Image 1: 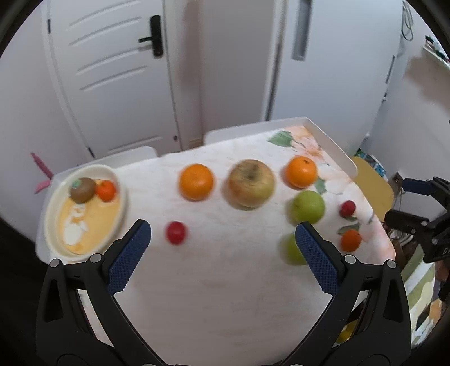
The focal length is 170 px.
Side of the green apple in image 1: right.
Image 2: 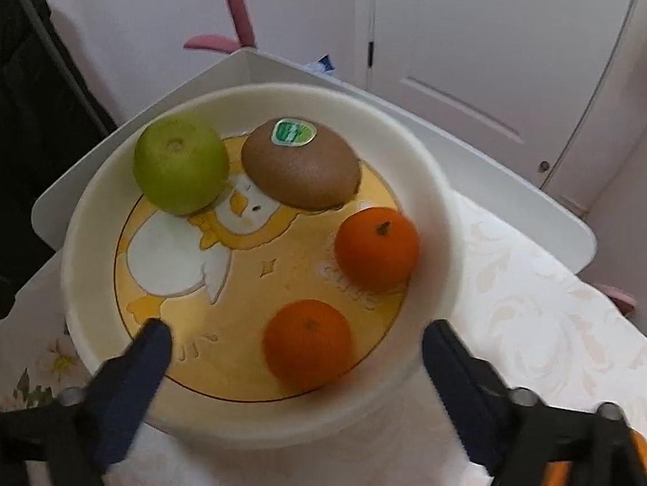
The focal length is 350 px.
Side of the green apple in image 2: left.
